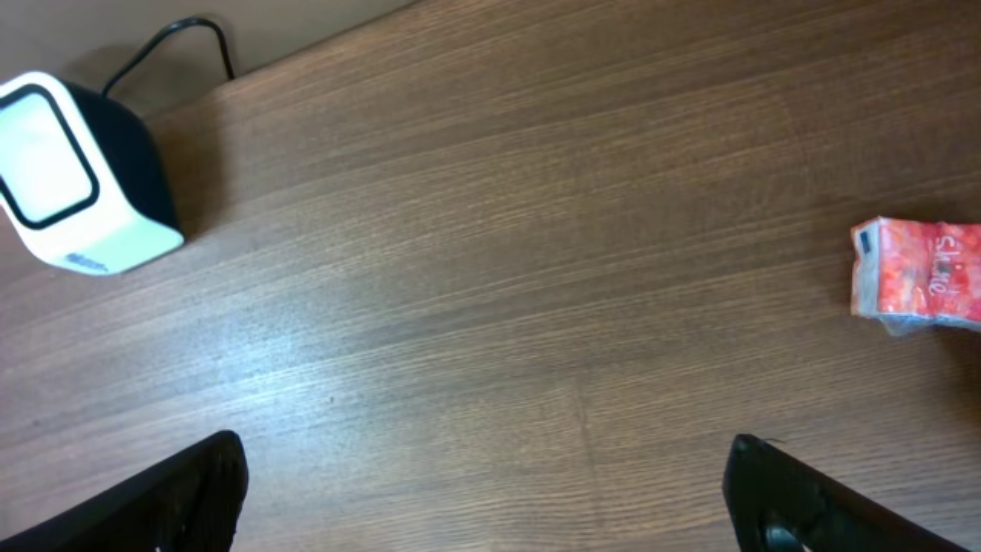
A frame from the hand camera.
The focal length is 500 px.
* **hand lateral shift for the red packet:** right 8.8 in
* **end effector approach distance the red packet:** 6.5 in
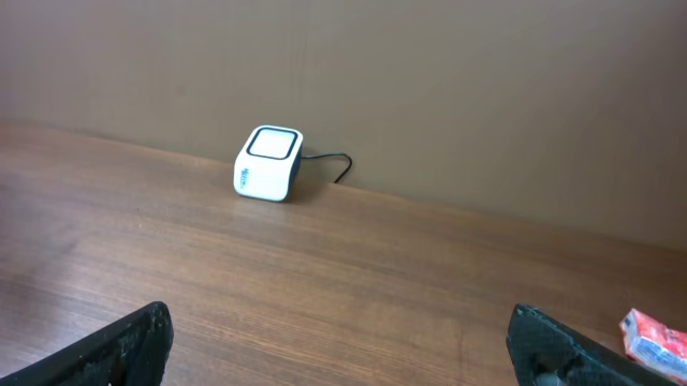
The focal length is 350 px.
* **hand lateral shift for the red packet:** right 11.6 in
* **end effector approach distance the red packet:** 6.6 in
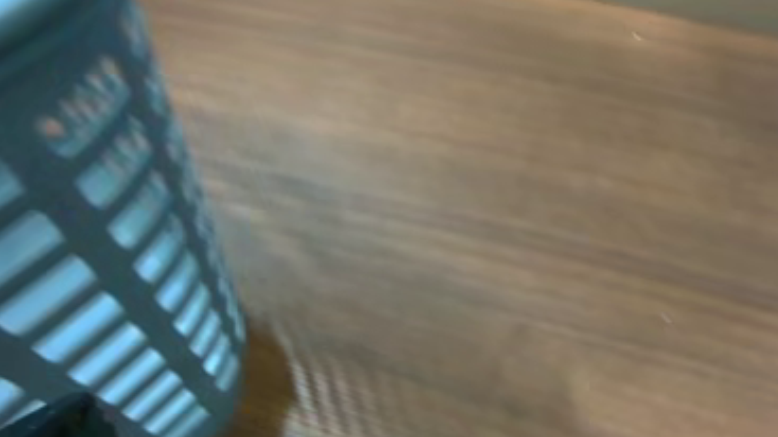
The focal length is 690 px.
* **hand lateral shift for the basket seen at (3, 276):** left 4.4 in
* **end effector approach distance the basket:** 2.8 in
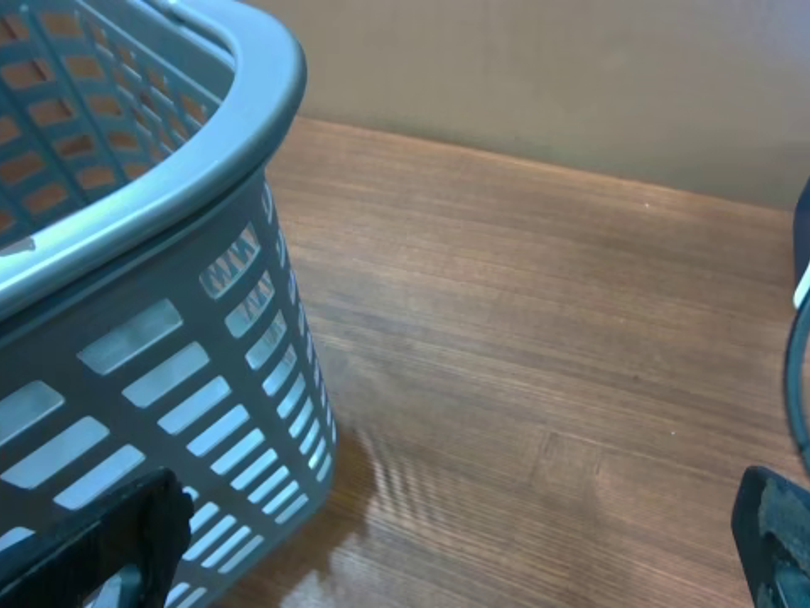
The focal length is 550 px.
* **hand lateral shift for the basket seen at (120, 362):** left 3.8 in
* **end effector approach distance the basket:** 2.5 in
